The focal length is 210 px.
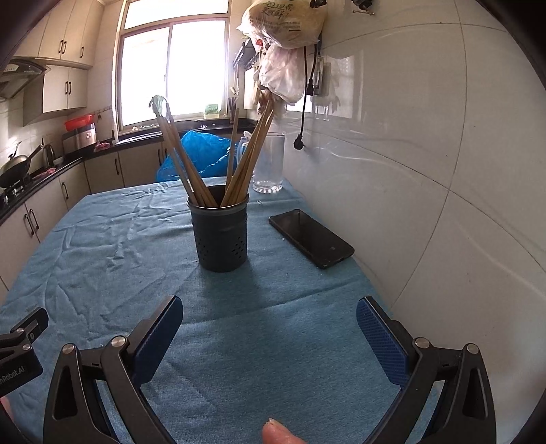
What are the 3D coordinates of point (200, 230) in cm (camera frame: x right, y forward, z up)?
(-8.5, 25.1, 0.8)

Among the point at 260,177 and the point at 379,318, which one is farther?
the point at 260,177

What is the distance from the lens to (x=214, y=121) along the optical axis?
171.5 cm

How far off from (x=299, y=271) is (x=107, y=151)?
1.672m

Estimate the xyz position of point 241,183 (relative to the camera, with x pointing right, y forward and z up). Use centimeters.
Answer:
(-3.7, 27.7, 7.1)

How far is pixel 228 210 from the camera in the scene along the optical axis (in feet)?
0.781

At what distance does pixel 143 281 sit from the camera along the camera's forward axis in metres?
0.257

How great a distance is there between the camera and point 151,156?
128.7 centimetres

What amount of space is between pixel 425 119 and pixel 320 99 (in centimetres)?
39.5

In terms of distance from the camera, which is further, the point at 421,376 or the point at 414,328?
the point at 414,328

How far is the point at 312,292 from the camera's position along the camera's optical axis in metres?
0.263

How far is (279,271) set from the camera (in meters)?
0.297

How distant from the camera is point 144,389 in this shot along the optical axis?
0.444ft

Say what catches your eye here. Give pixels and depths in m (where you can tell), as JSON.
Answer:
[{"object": "clear glass pitcher", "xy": [270, 164]}, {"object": "tiled wall", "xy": [427, 164], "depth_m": 0.260}, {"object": "crumpled blue plastic bag", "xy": [205, 154], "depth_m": 0.815}, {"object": "dark perforated utensil holder", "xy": [220, 232], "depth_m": 0.252}, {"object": "black phone", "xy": [311, 237], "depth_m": 0.355}, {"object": "blue tablecloth", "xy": [113, 239], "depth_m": 0.330}]

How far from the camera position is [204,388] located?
0.151 metres

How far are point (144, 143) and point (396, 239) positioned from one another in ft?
5.222

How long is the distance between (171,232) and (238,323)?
0.761ft

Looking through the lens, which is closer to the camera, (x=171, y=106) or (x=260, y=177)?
(x=260, y=177)
